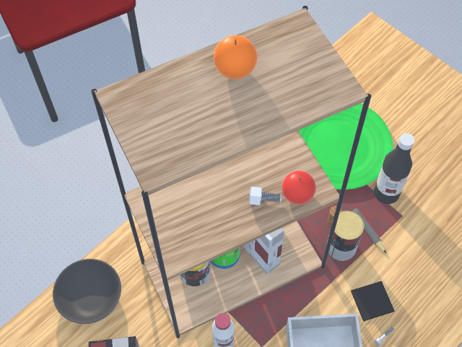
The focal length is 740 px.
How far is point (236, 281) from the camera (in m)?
1.594
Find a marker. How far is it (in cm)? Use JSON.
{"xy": [370, 231], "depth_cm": 164.4}
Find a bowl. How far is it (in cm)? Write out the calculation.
Pixel: (86, 291)
Edges: (53, 291), (120, 291)
Apparent size = 120 - 53 = 67 px
Actual size ~ 14.1 cm
Depth = focal length * actual size / apparent size = 740 * 14.1 / 67 = 155.7 cm
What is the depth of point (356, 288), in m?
1.590
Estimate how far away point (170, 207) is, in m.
1.328
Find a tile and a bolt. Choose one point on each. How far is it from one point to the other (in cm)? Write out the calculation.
Tile: at (372, 301), depth ~ 157.7 cm
Bolt: at (261, 196), depth ~ 131.1 cm
Gap in the image plane ~ 33.8 cm
Depth gap = 157.7 - 131.1 = 26.6 cm
Distance = sqrt(gap in the image plane**2 + depth gap**2) = sqrt(33.8**2 + 26.6**2) = 43.0 cm
